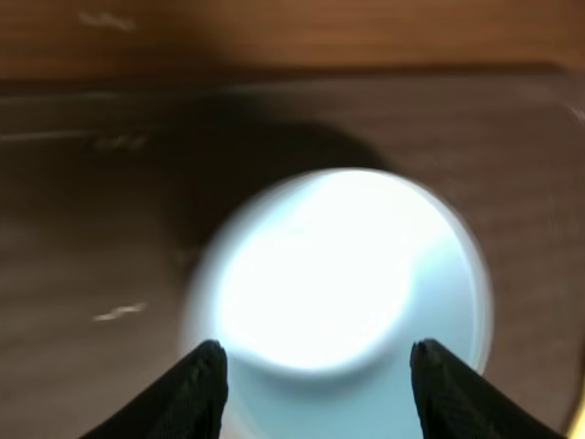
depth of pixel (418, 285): 214 millimeters
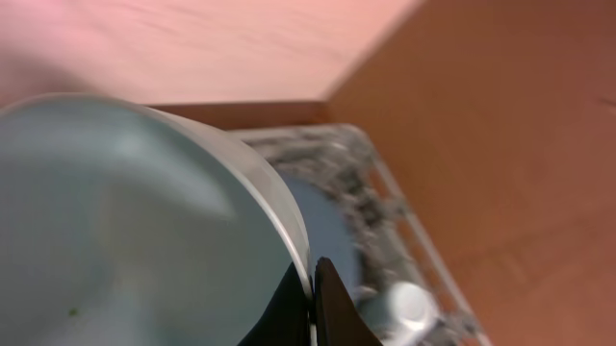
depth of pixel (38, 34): 264 millimeters
